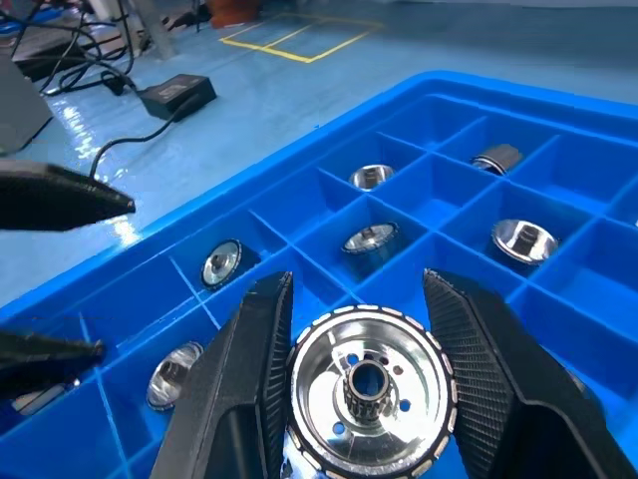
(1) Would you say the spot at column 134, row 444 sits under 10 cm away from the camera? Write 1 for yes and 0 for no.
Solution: 0
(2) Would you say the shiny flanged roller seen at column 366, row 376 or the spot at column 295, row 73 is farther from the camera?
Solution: The spot at column 295, row 73.
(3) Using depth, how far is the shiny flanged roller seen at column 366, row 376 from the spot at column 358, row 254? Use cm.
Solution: Approximately 12.9 cm.
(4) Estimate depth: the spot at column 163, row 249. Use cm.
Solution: Approximately 20.9 cm.
